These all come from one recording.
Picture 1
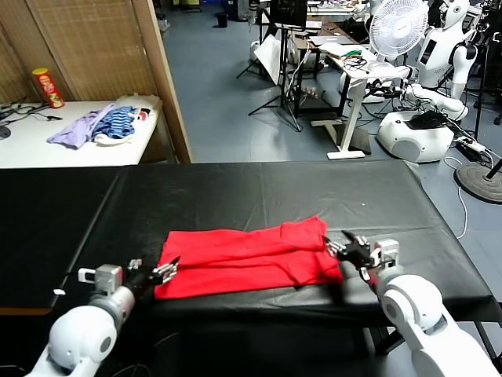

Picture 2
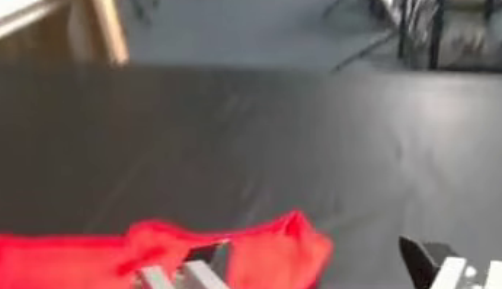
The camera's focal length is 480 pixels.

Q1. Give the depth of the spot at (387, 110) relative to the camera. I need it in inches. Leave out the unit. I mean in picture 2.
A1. 19.6

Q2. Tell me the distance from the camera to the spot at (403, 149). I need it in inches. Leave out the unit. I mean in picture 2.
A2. 17.0

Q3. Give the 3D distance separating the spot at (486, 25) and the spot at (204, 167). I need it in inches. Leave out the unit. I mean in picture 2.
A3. 114.9

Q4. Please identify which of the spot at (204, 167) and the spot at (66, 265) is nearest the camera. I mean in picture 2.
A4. spot at (66, 265)

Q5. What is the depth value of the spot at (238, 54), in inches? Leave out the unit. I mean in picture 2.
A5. 108.9

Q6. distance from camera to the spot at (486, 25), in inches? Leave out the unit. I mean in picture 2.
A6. 111.3

